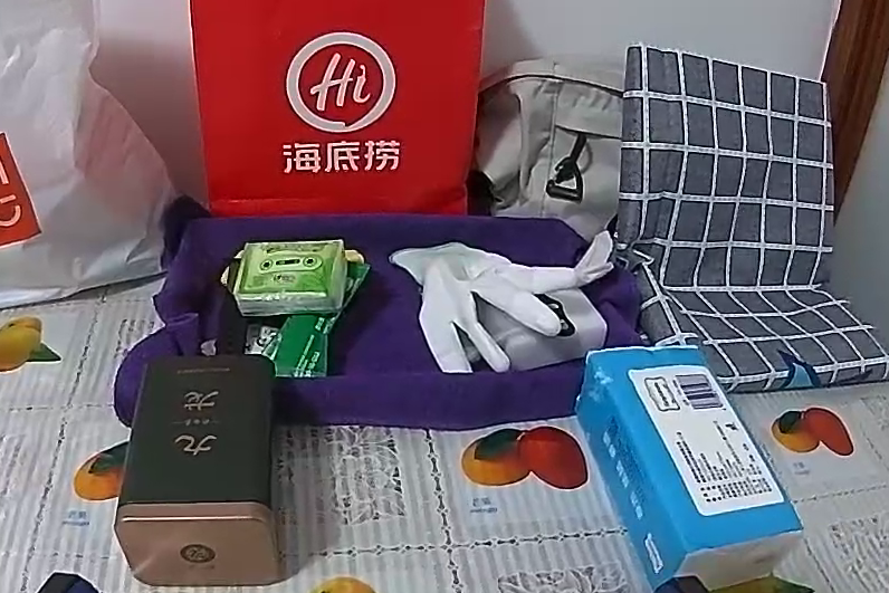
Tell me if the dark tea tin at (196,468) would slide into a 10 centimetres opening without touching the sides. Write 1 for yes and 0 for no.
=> 1
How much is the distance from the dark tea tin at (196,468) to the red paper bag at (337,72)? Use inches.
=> It's about 13.2 inches.
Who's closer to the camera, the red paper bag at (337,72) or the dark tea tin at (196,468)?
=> The dark tea tin is closest.
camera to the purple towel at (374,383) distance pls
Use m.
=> Close to 0.433 metres.
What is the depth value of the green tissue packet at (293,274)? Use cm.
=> It's 47.8 centimetres away.
